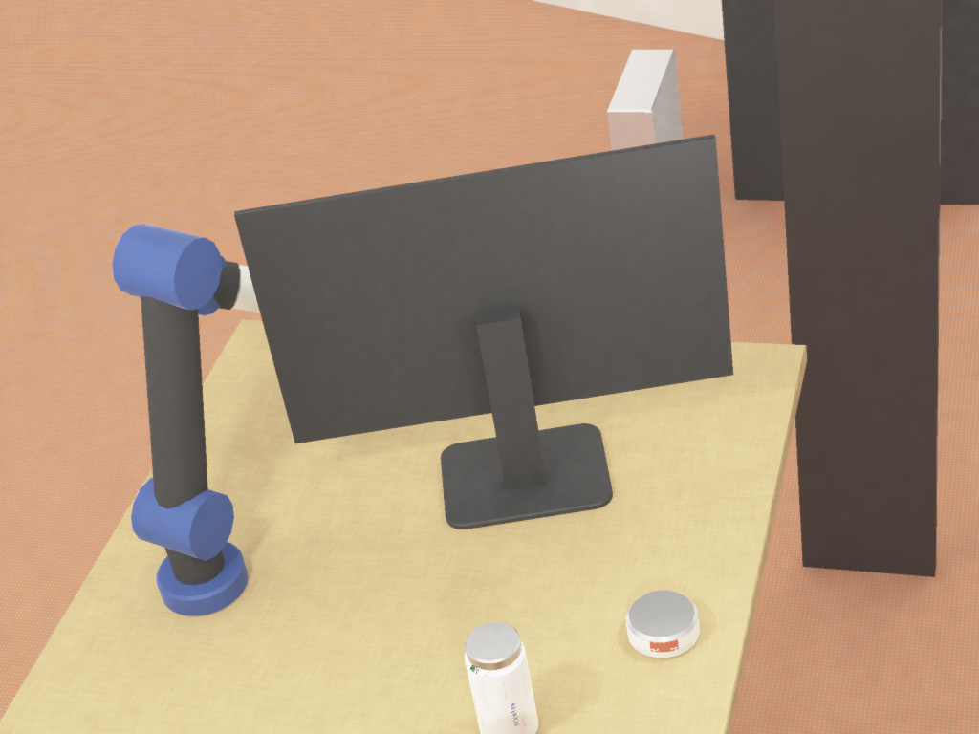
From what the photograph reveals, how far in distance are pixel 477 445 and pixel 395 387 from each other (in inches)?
8.22

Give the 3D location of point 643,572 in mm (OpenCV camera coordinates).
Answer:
(190, 254, 2245)

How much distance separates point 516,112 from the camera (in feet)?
16.788

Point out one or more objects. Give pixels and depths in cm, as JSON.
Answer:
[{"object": "can", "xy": [663, 624], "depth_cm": 212.3}, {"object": "jar", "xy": [500, 680], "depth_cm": 197.8}]

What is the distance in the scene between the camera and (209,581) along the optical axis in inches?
90.23

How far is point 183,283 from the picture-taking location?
2.094 meters

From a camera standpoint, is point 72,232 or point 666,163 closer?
point 666,163

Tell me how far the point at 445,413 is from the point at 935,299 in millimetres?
1106

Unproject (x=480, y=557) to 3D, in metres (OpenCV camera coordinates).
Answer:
(-0.012, 0.242, 2.308)

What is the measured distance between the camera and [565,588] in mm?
2243

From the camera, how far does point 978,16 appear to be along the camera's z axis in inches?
162.53

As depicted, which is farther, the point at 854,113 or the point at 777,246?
the point at 777,246

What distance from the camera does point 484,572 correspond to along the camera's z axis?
2285 millimetres

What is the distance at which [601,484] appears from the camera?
237.2cm

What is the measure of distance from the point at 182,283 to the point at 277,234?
0.136 m

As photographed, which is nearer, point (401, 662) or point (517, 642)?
point (517, 642)

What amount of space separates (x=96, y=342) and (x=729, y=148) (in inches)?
67.52

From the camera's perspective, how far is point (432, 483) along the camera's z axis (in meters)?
2.437
